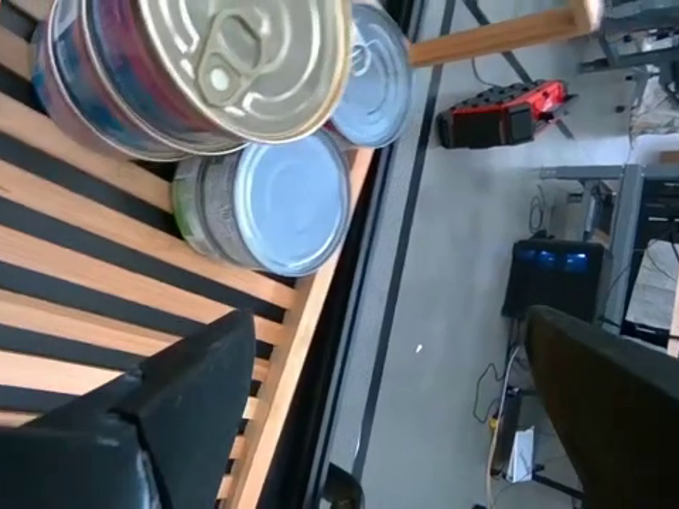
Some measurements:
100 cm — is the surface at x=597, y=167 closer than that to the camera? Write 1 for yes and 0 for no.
0

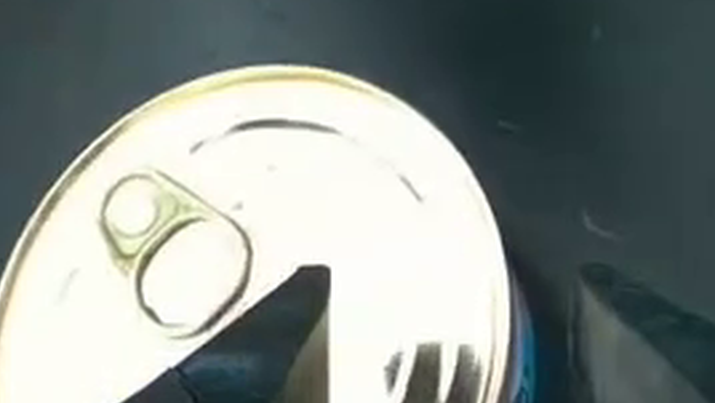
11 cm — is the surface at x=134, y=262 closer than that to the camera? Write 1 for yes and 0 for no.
0

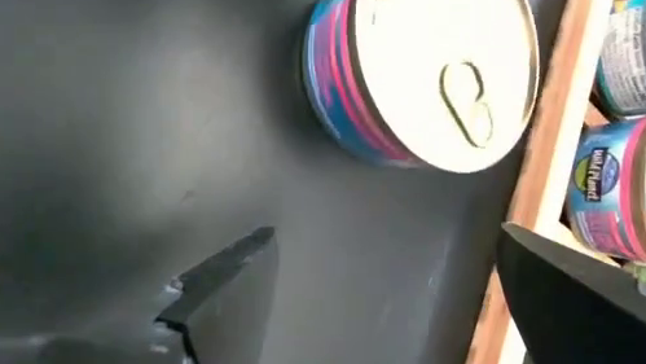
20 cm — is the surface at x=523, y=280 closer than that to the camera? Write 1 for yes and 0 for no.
1

